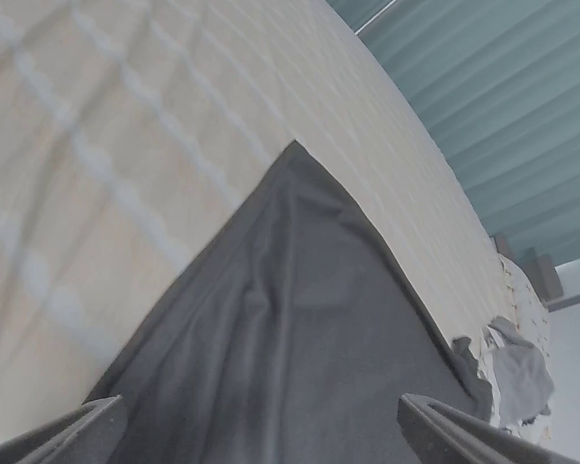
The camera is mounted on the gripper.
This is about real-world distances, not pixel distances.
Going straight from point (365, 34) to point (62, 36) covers 148.4 cm.
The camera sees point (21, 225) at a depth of 12.4 cm.
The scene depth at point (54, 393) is 10.5 cm.
